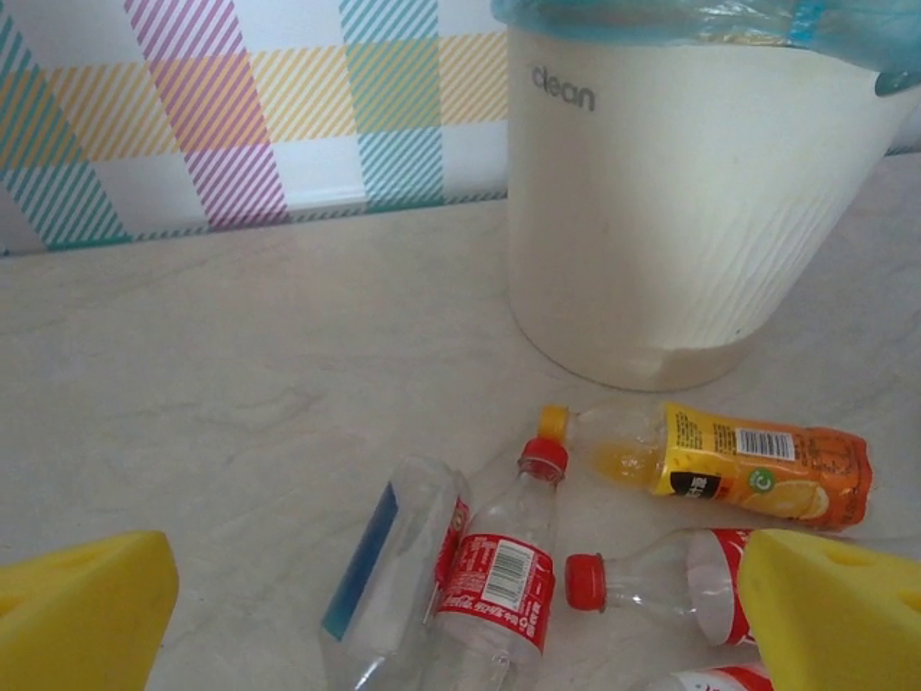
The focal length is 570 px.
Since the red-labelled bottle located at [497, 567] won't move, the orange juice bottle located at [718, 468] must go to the left in the image to meet it.
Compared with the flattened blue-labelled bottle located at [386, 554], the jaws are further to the right in the image.
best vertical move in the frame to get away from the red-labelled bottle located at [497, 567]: up
